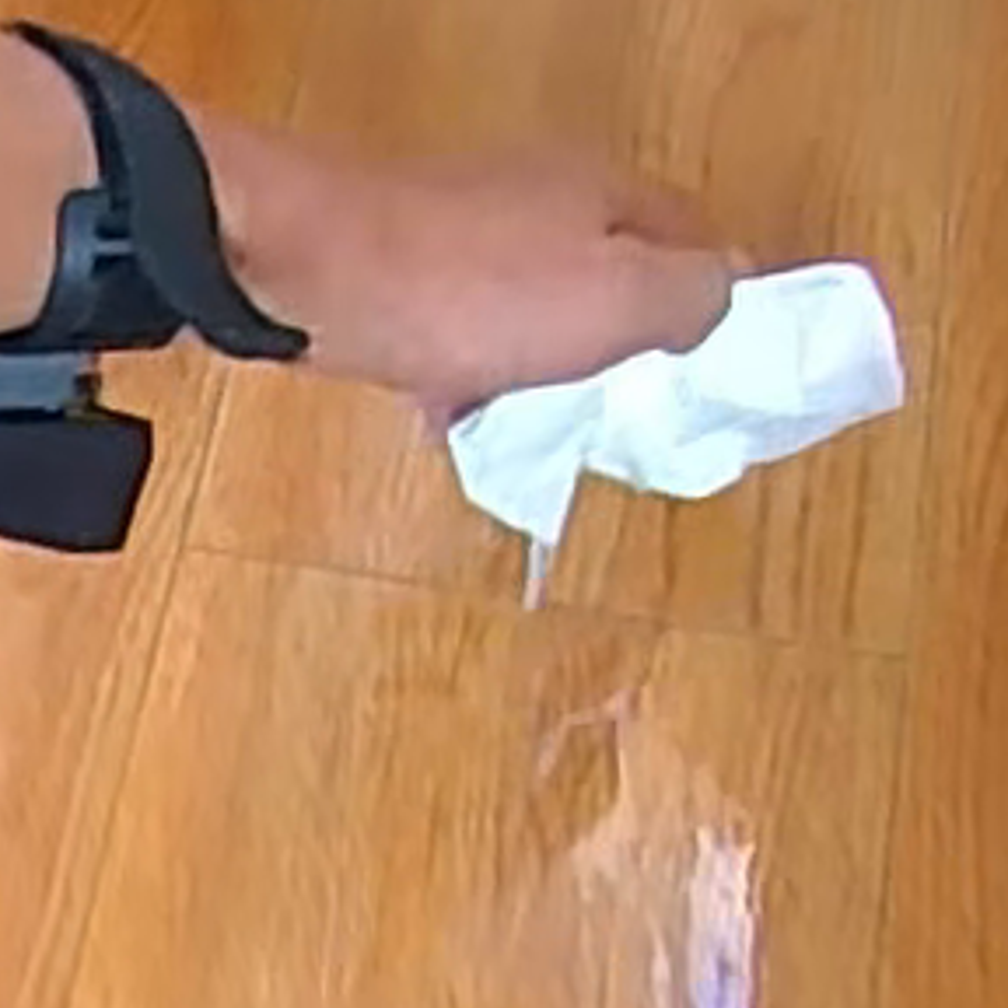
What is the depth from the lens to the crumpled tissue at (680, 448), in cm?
58.2
